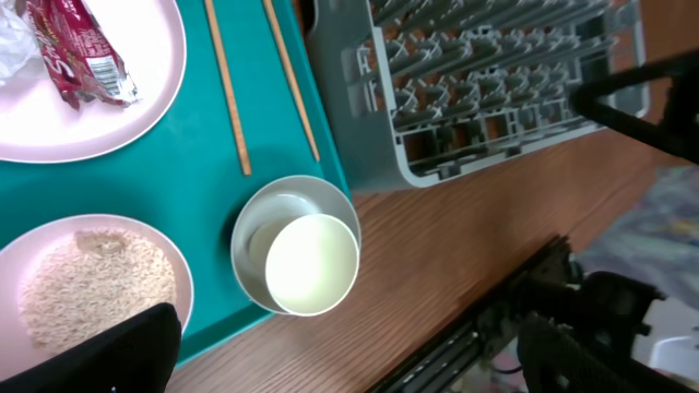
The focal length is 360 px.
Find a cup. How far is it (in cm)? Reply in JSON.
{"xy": [301, 249], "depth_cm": 28.1}
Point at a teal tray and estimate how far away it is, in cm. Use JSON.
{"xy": [170, 181], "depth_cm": 29.6}
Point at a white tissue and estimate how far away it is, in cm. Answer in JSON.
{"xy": [20, 52], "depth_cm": 20.9}
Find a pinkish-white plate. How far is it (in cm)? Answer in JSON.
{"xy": [49, 134], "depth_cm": 25.2}
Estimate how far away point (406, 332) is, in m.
0.43
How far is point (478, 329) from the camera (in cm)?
45.9
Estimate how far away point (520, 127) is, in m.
0.47
